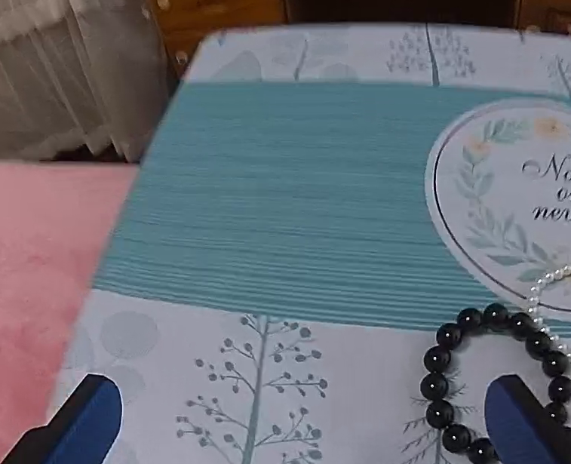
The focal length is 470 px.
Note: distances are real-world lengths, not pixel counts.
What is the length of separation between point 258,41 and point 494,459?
0.435 metres

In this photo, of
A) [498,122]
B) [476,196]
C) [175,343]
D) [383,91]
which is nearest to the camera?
[175,343]

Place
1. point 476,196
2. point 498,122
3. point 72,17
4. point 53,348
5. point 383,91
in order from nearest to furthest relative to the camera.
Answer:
point 476,196, point 498,122, point 383,91, point 53,348, point 72,17

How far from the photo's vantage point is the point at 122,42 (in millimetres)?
1052

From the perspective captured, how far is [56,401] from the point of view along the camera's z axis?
260 mm

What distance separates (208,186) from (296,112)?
0.329 ft

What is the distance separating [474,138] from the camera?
1.093 feet

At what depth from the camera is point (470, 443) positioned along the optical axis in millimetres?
201

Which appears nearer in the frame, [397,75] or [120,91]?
[397,75]

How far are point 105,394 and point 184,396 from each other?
0.163 metres

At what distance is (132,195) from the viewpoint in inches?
14.05

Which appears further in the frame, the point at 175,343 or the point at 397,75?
the point at 397,75

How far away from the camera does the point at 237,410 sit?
9.54 inches

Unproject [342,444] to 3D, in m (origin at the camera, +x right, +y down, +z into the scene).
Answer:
(0.029, 0.110, 0.222)

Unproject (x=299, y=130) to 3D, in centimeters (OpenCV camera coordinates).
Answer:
(1.1, -8.2, 36.8)

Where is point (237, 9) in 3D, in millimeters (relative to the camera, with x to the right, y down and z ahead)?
(-112, -498, 951)

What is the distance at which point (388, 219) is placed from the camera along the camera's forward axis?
302 millimetres

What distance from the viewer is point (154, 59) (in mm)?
1155

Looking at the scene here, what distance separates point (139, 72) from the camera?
113.7 cm

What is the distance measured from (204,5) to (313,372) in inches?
37.21

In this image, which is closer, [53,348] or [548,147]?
[548,147]

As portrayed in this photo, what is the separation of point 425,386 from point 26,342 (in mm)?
418

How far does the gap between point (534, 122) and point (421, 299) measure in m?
0.193
